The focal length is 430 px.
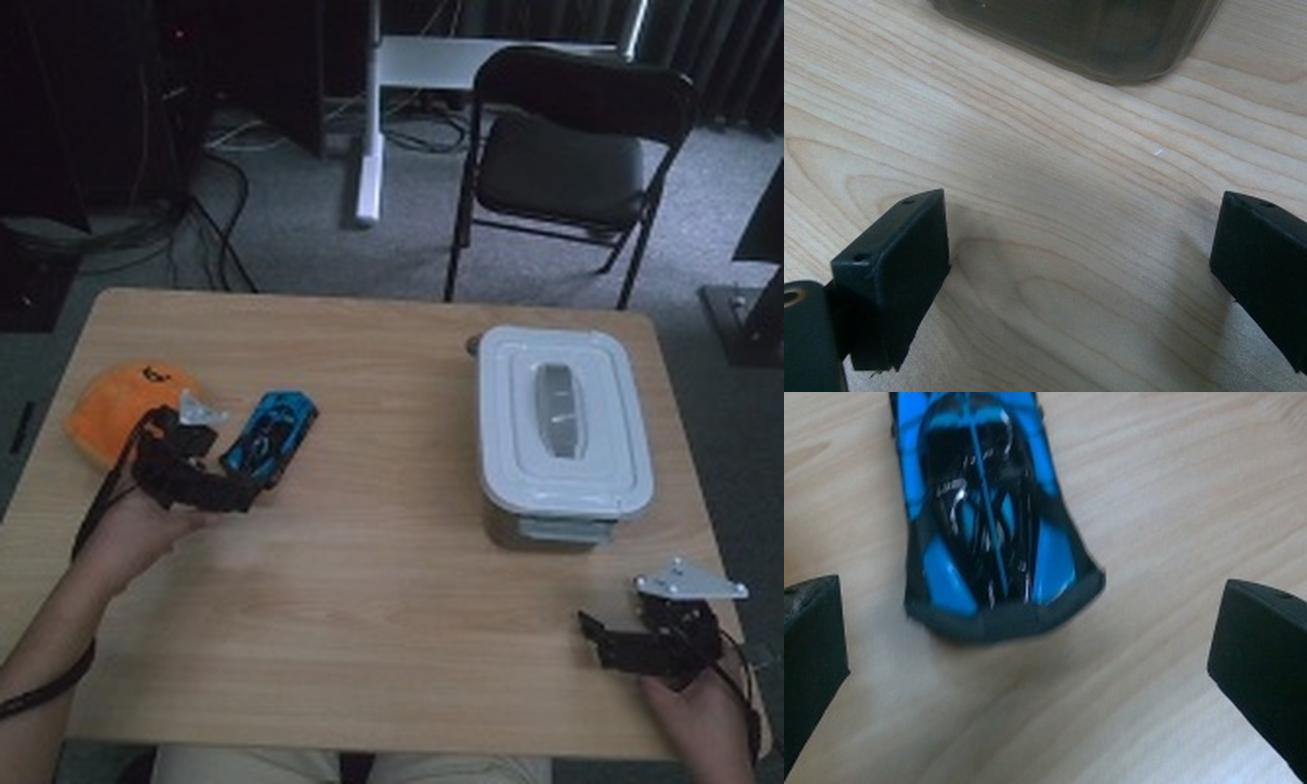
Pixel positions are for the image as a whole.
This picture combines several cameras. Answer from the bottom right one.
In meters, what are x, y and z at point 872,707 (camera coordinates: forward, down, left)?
(0.153, 0.045, 0.065)

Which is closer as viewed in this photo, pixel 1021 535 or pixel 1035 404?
pixel 1021 535

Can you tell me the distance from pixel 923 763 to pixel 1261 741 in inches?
4.83

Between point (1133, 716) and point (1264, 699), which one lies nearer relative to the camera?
point (1264, 699)

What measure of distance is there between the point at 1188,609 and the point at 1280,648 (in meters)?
0.101

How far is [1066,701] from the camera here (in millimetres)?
163

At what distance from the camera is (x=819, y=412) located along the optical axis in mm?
202

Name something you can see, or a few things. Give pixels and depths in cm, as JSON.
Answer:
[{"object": "blue toy car", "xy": [985, 496], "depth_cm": 16.0}]

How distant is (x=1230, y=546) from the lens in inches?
7.70

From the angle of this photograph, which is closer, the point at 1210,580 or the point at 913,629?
the point at 913,629

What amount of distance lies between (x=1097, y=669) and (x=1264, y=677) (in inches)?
3.39

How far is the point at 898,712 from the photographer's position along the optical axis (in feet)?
0.503

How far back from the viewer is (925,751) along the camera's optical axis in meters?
0.150

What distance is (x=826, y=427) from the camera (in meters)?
0.199

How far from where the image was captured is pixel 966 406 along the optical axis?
0.178 metres

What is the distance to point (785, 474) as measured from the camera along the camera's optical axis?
187mm

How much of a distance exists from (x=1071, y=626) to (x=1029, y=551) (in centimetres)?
3.9

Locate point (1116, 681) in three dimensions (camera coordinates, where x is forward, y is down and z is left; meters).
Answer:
(0.167, 0.036, -0.026)
